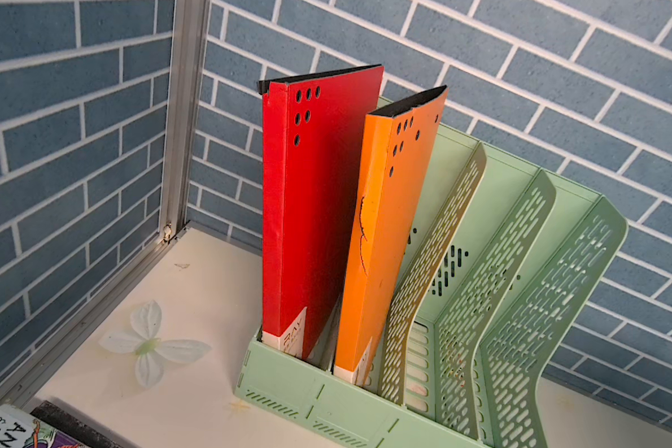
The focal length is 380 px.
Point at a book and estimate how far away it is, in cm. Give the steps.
Position in the image: (317, 108)
Edges: (270, 345), (322, 73)
Size in the image = sqrt((322 - 270)^2 + (345 - 73)^2) = 277 px
True size: about 23.7 cm
Depth = focal length * true size / size in the image = 380 * 23.7 / 277 = 32.5 cm
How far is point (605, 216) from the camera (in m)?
0.434
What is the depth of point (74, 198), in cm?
41.0
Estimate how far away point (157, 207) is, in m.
0.609
